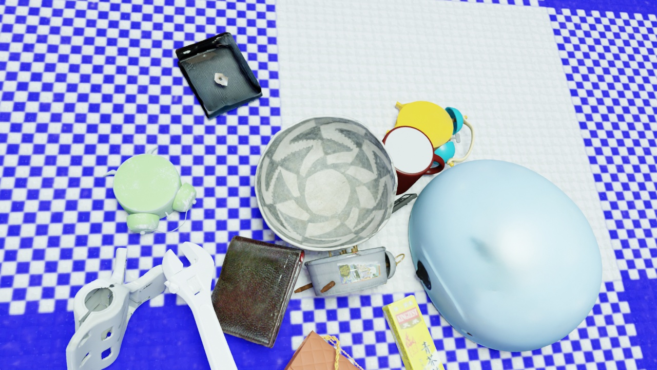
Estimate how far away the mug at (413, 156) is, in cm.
66.2
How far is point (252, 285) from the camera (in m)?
0.561
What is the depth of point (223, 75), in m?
0.674
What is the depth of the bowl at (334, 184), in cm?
61.5
